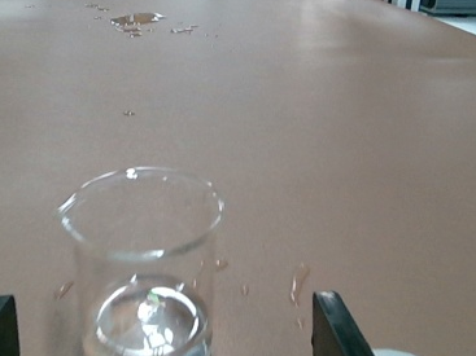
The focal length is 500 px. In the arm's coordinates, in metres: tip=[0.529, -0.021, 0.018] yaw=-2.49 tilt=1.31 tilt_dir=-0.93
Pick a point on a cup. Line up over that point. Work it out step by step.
Cup: pixel (140, 224)
Spot straight below the gripper: (166, 352)
Offset right in the picture ≈ -0.017 m
Offset up in the picture ≈ 0.082 m
Picture right, in the arm's axes = (cos(yaw), sin(yaw)) = (cos(-2.49), sin(-2.49)) = (-0.795, -0.606)
Picture up, in the arm's axes = (-sin(yaw), cos(yaw)) = (0.606, -0.795)
Move = offset right · picture right + offset up · picture up = -0.017 · (-0.795, -0.606) + 0.082 · (0.606, -0.795) = (0.063, -0.055) m
New position = tip + move = (0.529, -0.021) + (0.063, -0.055) = (0.592, -0.076) m
Distance to move = √(0.063² + (-0.055)²) = 0.084 m
Already lined up (within 0.02 m)? 0.084 ≥ 0.02, so no
